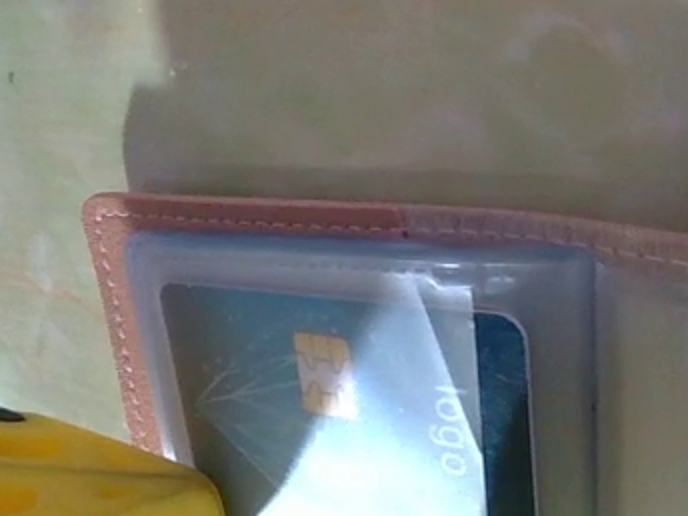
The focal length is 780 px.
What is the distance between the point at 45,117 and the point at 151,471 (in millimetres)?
63

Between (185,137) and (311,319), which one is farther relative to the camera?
(185,137)

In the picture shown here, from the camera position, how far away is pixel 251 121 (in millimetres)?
109

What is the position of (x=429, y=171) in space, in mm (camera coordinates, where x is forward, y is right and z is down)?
(93, 10, -10)

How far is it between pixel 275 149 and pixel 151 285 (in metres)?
0.026

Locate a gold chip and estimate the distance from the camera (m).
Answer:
[327, 377], 0.096 m

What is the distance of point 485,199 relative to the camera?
0.090m

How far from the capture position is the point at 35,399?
0.169m

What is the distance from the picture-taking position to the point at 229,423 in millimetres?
109

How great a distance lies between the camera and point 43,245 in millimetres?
150

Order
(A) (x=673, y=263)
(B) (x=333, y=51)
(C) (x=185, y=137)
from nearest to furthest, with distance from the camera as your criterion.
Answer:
(A) (x=673, y=263) < (B) (x=333, y=51) < (C) (x=185, y=137)

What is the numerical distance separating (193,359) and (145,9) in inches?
1.96

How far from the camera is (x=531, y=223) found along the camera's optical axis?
0.283 ft

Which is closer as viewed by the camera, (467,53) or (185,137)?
(467,53)

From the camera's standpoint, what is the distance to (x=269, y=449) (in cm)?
10.6

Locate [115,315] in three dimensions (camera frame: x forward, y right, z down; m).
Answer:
(0.142, -0.039, 0.010)

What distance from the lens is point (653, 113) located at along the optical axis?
0.075 meters

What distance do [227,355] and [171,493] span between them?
0.067 ft
